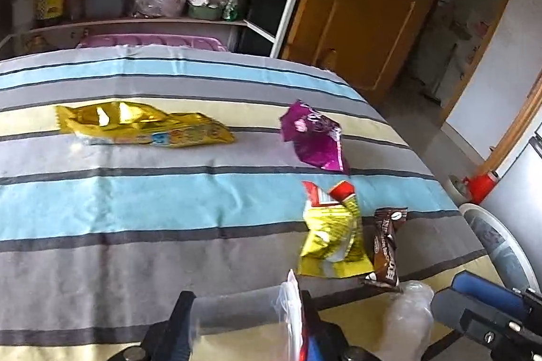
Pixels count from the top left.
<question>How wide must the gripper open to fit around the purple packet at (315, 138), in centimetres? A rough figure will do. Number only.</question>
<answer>5</answer>
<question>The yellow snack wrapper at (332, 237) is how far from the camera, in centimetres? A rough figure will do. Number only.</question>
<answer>15</answer>
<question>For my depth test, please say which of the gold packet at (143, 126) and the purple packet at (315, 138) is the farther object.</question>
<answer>purple packet</answer>
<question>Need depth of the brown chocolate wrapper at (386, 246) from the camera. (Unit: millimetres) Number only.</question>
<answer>160</answer>
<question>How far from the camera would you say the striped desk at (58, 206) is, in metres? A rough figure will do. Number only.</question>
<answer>0.14</answer>
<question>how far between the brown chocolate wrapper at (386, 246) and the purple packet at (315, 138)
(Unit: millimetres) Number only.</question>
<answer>91</answer>
